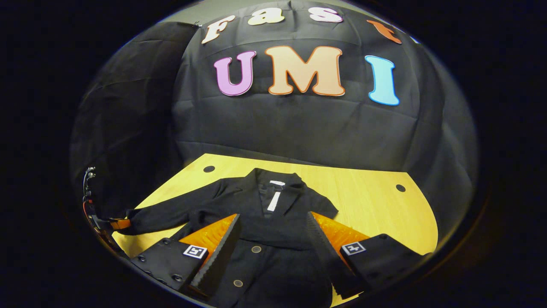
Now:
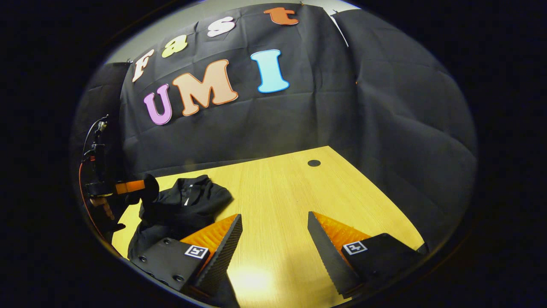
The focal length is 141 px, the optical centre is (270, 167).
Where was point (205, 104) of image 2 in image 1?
[302, 88]
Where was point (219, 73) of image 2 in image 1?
[329, 60]
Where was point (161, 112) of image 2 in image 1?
[236, 81]
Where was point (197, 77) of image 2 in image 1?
[300, 55]
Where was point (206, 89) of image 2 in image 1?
[309, 71]
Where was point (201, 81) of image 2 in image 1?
[304, 60]
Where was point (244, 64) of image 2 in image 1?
[357, 62]
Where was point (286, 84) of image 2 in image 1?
[396, 100]
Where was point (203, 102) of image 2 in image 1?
[300, 84]
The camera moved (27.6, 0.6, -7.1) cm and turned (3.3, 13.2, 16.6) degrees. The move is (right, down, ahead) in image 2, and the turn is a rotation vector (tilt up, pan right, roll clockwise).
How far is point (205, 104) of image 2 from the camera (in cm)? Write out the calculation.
In image 1: (302, 88)
Lens distortion: too large to triangulate
Estimated depth ≈ 64.6 cm
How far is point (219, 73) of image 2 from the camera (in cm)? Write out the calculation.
In image 1: (329, 60)
Lens distortion: too large to triangulate
Estimated depth ≈ 54.8 cm
